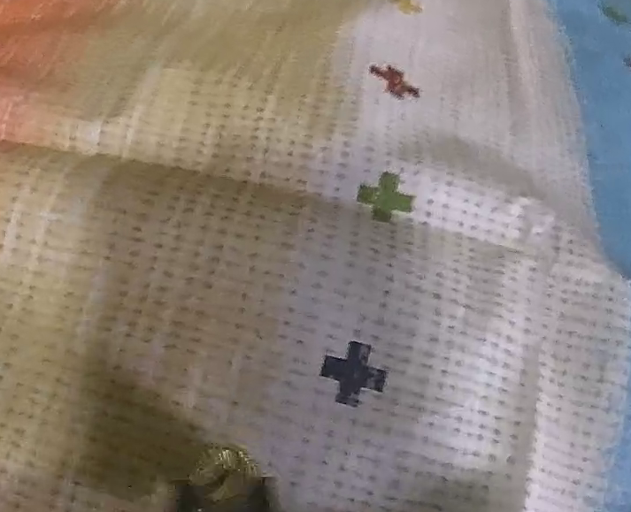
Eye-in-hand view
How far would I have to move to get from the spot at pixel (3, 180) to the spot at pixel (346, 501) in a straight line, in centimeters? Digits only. 13.3
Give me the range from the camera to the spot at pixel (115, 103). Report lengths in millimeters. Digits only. 167
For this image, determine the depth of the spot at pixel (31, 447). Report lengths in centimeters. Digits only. 11.2
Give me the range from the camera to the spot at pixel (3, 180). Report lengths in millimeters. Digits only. 144
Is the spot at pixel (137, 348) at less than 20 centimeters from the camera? Yep
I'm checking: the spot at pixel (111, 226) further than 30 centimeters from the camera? Nope
